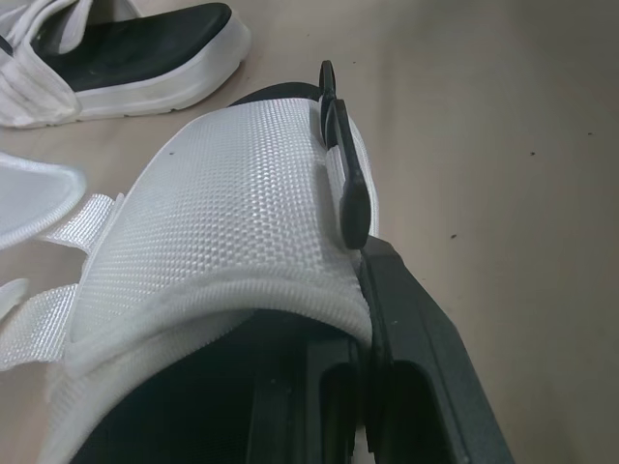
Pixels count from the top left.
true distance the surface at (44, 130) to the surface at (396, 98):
266 mm
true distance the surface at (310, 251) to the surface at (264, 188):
19 mm
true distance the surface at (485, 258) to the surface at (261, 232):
94 mm
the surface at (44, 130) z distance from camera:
290 mm
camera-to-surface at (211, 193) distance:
80 mm
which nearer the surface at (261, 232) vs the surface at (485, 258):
the surface at (261, 232)
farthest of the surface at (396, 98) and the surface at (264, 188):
the surface at (396, 98)
